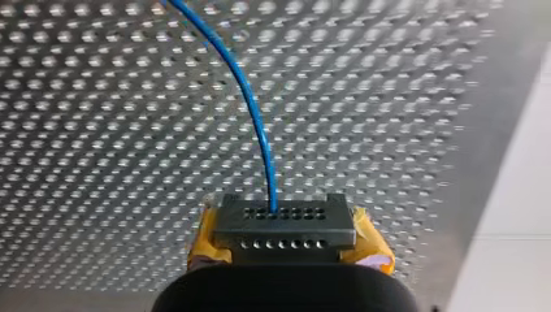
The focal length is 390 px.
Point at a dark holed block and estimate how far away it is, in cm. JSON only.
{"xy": [303, 234], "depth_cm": 11.5}
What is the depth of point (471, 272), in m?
0.44
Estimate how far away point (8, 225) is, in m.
0.44
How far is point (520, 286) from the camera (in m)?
0.47
